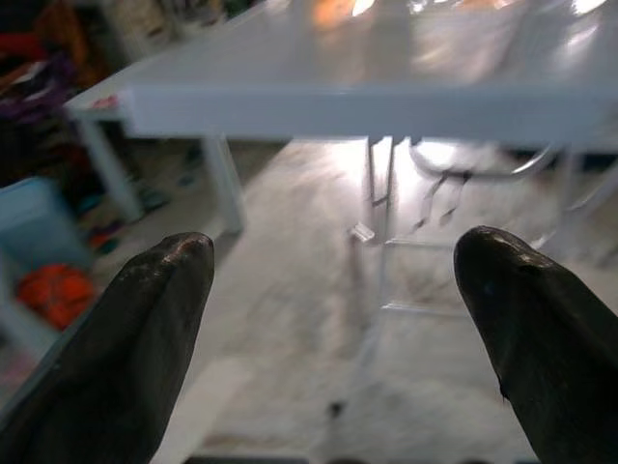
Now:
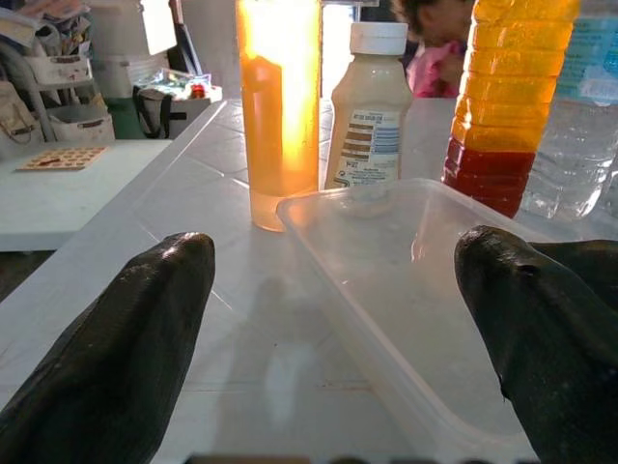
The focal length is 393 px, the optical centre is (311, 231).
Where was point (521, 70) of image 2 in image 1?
out of view
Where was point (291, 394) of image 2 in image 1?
[298, 77]
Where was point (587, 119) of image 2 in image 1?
out of view
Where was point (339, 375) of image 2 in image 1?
[326, 72]
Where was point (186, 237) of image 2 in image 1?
on the gripper
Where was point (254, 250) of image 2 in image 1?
[301, 40]
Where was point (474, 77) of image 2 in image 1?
out of view
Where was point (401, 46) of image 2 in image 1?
out of view
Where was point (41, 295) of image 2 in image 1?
[180, 58]
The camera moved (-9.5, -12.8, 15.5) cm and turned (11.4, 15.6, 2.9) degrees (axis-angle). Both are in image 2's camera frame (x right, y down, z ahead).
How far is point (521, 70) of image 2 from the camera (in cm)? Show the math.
Match in image 1: out of view, so can't triangulate
Depth ≈ 25.8 cm
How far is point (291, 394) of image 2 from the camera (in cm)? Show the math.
Match in image 1: (298, 77)
Lens distortion: small
With the camera's turn undone = (298, 77) rotated by (-11.4, -15.6, -2.9) degrees = (185, 160)
Shift in y = 160 - 394 = -234 px
Pixels from centre = 160 - 231 = -71 px
Depth = (focal length × move down - pixels from centre × move ahead) / shift = (393 × (-12.8) - (-71) × 15.5) / (-234) = (-5030.4 - (-1100.5)) / (-234) = -3929.9 / (-234) = 16.8 cm
